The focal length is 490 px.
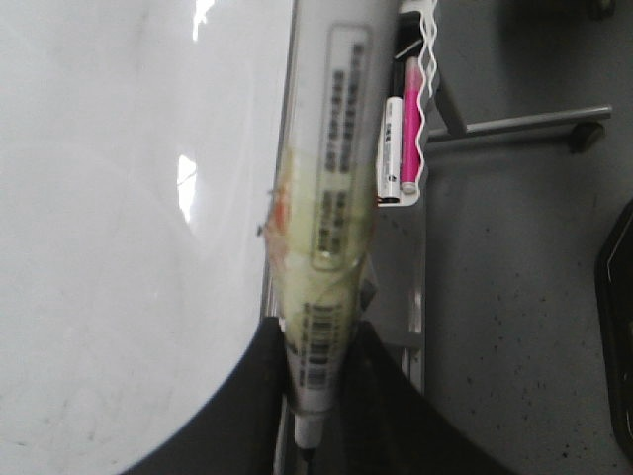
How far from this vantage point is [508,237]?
1033 millimetres

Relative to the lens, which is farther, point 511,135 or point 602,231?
point 511,135

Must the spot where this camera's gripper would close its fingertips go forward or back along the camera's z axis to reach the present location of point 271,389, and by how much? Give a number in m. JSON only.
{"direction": "back", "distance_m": 0.034}

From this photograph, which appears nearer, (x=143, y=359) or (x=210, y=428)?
(x=210, y=428)

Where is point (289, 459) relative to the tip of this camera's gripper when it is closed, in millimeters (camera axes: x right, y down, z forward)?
(-14, 95, 145)

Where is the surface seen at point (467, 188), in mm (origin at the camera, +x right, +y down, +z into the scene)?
(337, -66, 1096)

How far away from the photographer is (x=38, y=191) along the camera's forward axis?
0.251 metres

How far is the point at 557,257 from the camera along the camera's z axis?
3.251ft

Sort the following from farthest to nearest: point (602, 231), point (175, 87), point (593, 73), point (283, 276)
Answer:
point (593, 73) → point (602, 231) → point (175, 87) → point (283, 276)

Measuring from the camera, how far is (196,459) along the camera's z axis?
6.2 cm

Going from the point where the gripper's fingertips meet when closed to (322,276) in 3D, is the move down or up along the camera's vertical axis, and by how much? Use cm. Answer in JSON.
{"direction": "up", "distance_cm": 2.3}

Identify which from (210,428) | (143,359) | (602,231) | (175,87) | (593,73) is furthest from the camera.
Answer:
(593,73)

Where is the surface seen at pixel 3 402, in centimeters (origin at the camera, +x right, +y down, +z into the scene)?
(-14.4, 8.5, 22.5)

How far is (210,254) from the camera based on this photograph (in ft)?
0.906

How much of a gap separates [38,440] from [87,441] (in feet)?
0.070

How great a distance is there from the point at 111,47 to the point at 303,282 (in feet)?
0.823

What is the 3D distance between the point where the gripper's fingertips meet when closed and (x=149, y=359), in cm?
16.6

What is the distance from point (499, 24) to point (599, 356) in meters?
0.786

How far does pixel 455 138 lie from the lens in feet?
3.744

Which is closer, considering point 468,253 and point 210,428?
point 210,428

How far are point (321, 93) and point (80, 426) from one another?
23.1cm

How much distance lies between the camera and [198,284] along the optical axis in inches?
10.64

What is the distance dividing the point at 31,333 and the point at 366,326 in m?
0.196

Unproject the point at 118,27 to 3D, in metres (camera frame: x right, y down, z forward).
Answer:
(-0.115, -0.110, 0.285)

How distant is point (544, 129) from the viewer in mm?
1068

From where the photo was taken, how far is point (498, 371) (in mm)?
966

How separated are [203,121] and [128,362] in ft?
0.462
